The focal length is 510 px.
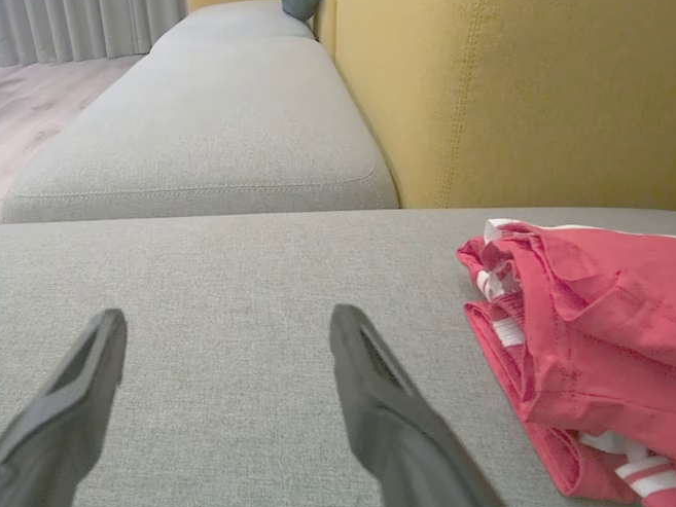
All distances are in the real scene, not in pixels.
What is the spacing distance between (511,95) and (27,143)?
1.94 m

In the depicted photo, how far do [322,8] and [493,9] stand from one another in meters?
1.34

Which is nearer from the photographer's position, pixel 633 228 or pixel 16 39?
pixel 633 228

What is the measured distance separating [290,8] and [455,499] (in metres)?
2.06

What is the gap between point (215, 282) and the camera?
369mm

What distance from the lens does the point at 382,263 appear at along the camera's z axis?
40.3 cm

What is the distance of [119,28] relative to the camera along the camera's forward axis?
344.0 cm

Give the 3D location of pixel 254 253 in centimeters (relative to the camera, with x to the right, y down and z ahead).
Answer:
(-6.8, 0.0, 41.2)

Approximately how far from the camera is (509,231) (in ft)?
0.99

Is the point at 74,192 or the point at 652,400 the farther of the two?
the point at 74,192

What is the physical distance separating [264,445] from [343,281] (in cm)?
15.3

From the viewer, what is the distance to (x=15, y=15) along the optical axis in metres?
3.28

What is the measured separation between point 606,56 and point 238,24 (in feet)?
4.99

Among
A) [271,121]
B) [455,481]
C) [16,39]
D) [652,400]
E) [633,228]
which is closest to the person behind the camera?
[455,481]

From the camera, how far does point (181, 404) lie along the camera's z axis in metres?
0.27

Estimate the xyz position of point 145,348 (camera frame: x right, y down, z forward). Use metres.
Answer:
(-0.120, 0.060, 0.300)

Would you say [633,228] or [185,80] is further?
[185,80]

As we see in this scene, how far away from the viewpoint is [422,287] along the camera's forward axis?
1.233 ft

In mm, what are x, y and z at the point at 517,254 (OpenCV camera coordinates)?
(86, 1, 275)

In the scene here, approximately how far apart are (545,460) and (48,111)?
8.558 ft

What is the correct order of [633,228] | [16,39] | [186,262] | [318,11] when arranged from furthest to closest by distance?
1. [16,39]
2. [318,11]
3. [633,228]
4. [186,262]

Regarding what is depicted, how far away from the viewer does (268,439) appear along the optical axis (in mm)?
253

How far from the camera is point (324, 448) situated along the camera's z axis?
0.25m
